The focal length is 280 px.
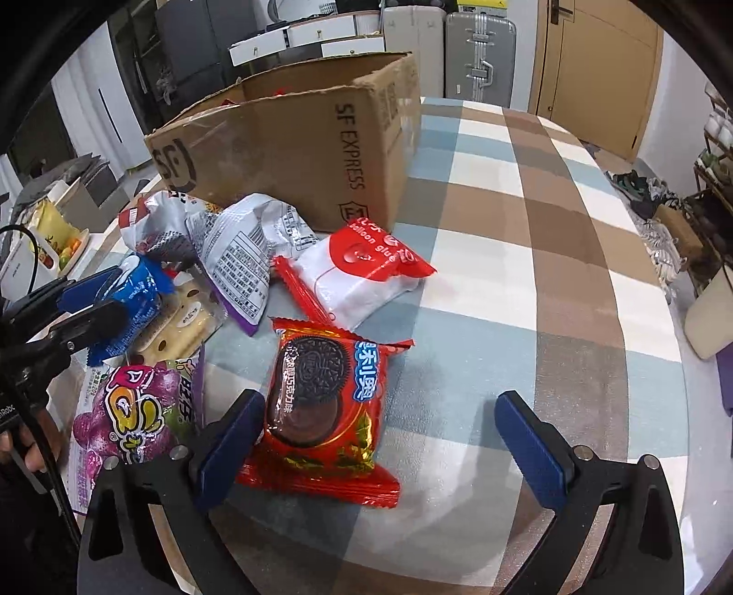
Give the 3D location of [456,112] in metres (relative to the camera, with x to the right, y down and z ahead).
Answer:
(0.136, -0.365, 0.390)

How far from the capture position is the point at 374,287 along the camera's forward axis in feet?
0.527

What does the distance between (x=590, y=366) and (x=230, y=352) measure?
241mm

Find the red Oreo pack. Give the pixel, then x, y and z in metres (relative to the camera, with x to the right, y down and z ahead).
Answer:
(325, 398), at (-0.022, 0.033, 0.108)

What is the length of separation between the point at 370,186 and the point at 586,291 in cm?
17.8

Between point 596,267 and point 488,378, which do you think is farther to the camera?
point 596,267

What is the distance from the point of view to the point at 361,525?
0.112 metres

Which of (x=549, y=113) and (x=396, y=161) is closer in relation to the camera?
(x=396, y=161)

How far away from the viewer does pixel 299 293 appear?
168 mm

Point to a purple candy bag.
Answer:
(133,412)

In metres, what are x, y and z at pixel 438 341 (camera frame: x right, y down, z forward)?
(0.034, 0.014, 0.165)

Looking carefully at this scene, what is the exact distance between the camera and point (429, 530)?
0.356 feet

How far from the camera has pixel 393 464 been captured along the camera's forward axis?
12.9cm

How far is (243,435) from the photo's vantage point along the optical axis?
3.52 inches

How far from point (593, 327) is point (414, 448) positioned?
5.88 inches

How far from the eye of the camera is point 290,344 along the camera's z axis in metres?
0.118

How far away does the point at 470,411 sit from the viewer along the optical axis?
0.141 m

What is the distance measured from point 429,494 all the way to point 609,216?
0.328 meters
